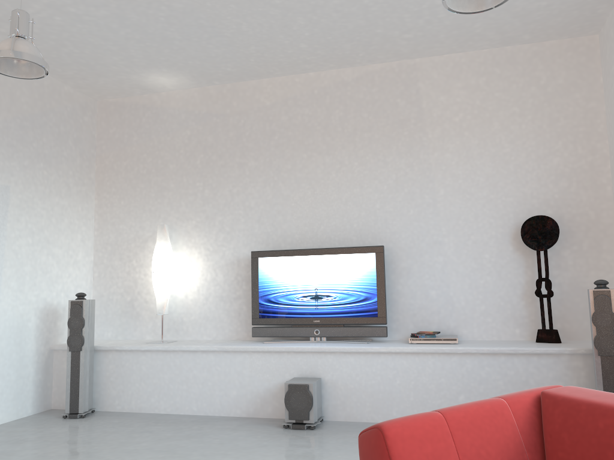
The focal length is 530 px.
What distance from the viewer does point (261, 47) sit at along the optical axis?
513 centimetres

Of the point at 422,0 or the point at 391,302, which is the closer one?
the point at 422,0

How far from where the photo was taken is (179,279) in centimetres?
591

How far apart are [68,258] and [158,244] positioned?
1.09 m

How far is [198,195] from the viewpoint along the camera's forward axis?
596 cm

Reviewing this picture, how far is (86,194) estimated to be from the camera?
243 inches

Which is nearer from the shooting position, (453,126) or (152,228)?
(453,126)

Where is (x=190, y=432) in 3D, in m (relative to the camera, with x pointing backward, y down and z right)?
(-4.43, 1.69, -0.97)

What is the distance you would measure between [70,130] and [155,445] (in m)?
3.67

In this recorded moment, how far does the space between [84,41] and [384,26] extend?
2.78 m

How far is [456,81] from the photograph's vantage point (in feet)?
17.5

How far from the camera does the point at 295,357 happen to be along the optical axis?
486 centimetres

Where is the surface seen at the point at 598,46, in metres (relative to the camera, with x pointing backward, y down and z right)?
(-5.02, -1.73, 2.75)

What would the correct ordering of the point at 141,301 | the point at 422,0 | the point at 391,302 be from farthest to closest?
1. the point at 141,301
2. the point at 391,302
3. the point at 422,0

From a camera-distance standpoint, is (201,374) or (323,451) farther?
(201,374)

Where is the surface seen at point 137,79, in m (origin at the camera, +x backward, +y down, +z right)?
(-5.83, -1.65, -1.86)

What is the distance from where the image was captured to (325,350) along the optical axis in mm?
4741

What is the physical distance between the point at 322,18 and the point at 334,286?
8.08 feet

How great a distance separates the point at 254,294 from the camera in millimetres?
5403

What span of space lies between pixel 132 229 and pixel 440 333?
359 cm

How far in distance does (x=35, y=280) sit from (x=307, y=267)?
274 centimetres

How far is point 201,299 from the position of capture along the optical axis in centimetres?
582

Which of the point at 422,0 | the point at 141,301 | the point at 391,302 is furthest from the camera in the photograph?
the point at 141,301
